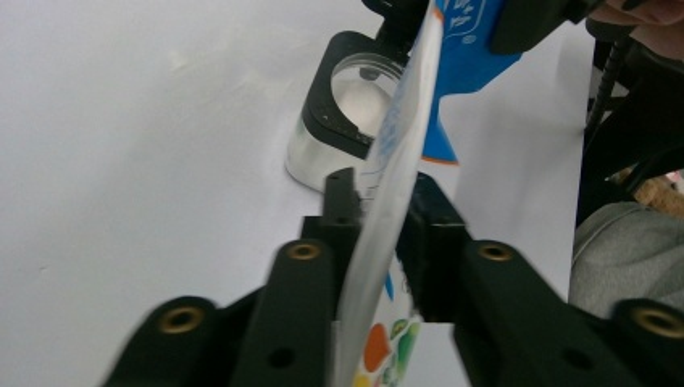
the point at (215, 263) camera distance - 21.6 centimetres
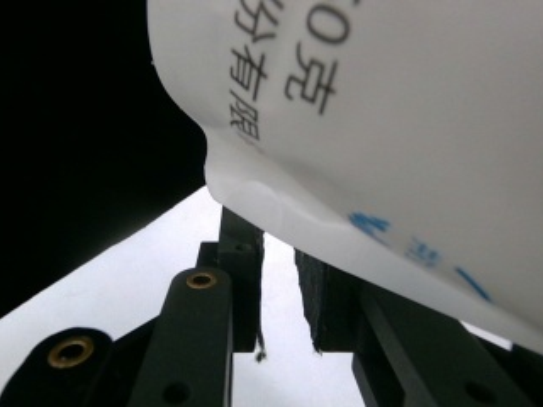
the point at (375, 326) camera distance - 6.7 centimetres
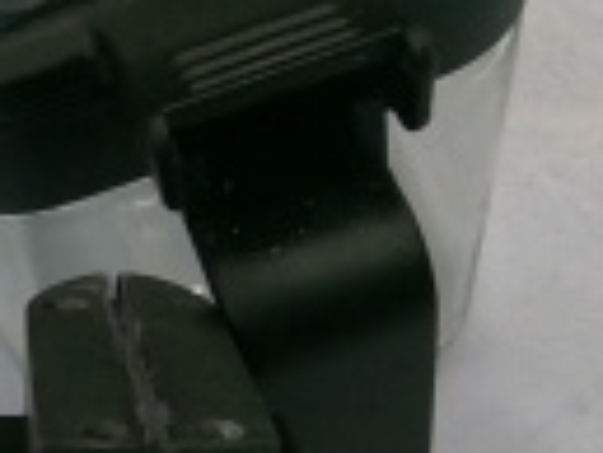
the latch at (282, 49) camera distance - 9.8 centimetres
